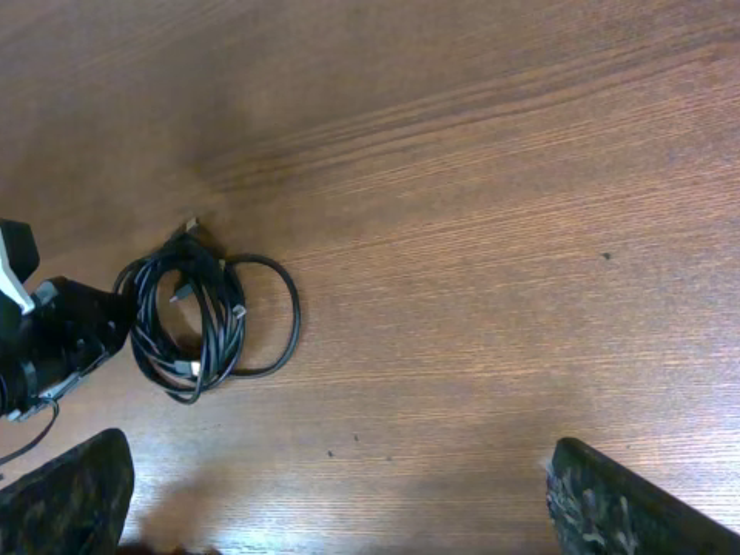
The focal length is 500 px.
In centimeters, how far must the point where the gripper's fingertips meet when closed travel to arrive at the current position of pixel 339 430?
31.6

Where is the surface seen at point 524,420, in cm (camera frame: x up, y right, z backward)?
(-9.8, 10.6, -34.9)

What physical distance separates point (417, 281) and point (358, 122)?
137 mm

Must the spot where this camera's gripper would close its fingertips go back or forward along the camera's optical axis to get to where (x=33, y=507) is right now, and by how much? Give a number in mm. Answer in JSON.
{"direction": "back", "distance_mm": 30}

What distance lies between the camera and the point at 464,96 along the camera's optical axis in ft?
1.222

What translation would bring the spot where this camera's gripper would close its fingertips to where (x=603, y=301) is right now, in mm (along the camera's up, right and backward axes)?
(19, 158, -240)

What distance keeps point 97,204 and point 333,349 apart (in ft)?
1.003

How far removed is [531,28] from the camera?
1.173 feet

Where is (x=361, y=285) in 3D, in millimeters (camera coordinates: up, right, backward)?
(-7, -7, -396)

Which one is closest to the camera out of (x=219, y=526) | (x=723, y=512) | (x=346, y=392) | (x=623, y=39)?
(x=723, y=512)

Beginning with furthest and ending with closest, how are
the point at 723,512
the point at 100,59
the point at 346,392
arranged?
the point at 100,59 → the point at 346,392 → the point at 723,512

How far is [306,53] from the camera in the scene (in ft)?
1.388

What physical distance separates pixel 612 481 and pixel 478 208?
0.302m

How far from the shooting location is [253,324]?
1.412ft

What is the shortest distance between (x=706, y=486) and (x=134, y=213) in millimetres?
508

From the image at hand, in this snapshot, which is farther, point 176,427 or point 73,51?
point 73,51

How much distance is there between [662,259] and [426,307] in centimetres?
15.6

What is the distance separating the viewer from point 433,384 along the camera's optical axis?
0.372 metres

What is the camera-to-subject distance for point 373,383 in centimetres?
38.9

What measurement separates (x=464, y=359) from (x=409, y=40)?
0.813 ft

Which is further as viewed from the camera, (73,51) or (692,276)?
(73,51)

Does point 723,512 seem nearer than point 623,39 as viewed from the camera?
Yes

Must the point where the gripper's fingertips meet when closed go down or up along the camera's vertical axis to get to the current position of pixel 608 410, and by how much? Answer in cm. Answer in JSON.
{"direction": "down", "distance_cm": 5.2}

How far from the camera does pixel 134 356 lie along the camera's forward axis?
45.2 cm

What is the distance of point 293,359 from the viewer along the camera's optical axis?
0.415m

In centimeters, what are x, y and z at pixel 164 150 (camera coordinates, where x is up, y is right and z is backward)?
(12.4, -20.0, -47.5)

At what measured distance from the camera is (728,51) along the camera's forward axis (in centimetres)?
31.5
